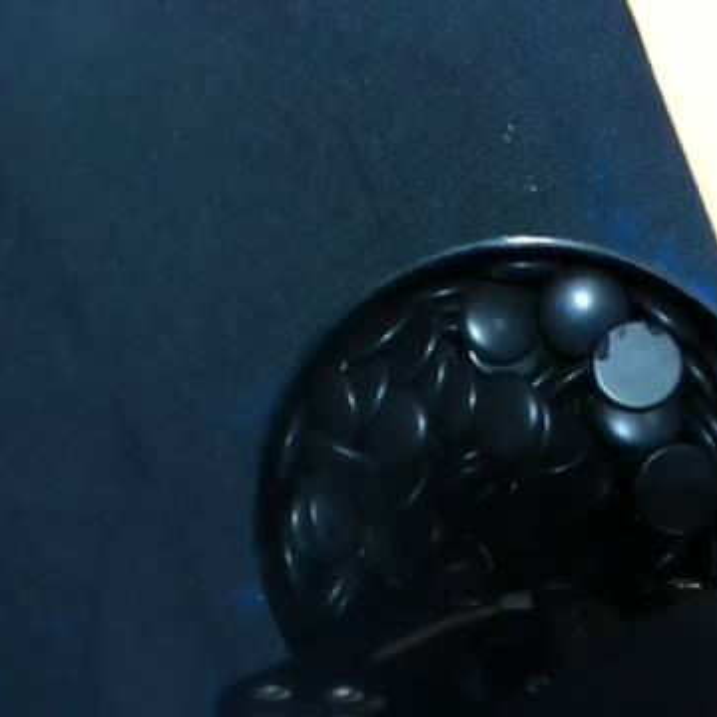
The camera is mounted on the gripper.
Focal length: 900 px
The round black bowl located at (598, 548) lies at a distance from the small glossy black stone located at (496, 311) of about 63 millimeters.
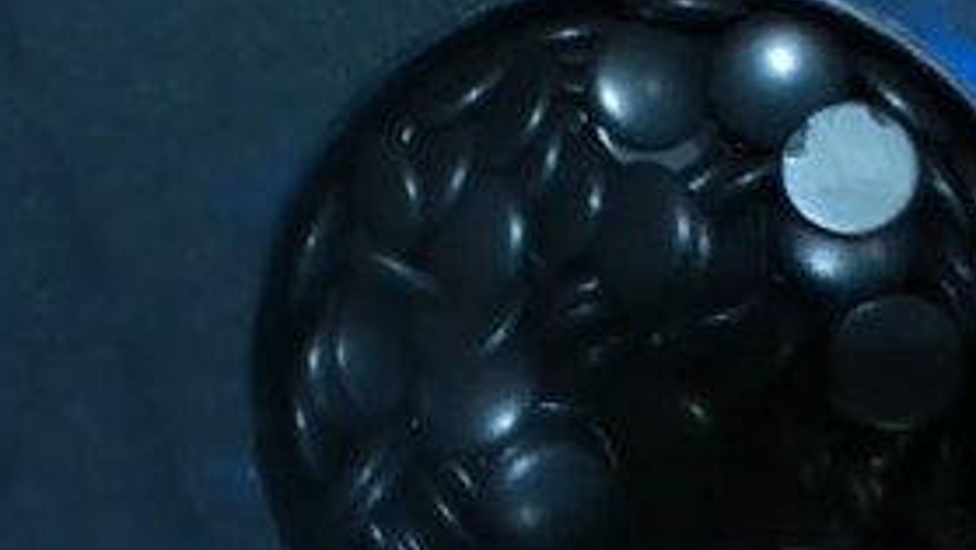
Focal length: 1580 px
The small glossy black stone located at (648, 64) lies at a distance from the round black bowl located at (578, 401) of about 55 millimeters.
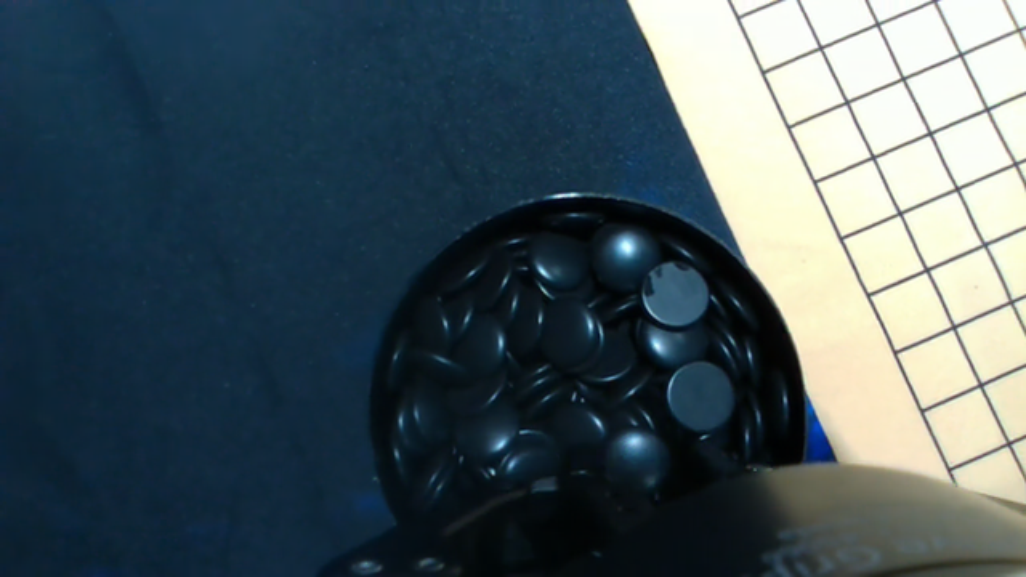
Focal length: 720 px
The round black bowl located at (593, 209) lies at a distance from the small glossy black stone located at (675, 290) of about 35 millimeters.
